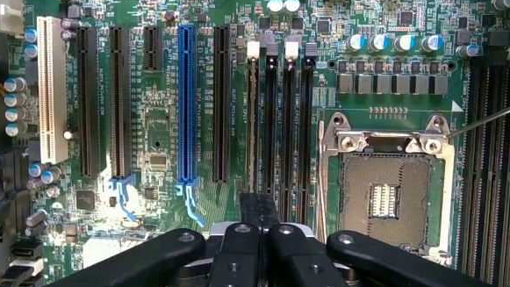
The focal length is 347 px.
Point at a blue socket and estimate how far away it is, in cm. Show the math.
Position in the image: (183, 107)
Edge pixels: (187, 25), (187, 183)
Size in the image = 183 - 25 = 158 px
Real size ≈ 8.9 cm
Distance from the camera = focal length · real size / size in the image = 347 · 8.9 / 158 = 19.5 cm
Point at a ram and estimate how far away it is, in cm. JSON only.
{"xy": [253, 141], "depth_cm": 20.1}
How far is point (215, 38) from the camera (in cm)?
19.6
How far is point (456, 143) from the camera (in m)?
0.196
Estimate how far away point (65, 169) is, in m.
0.216
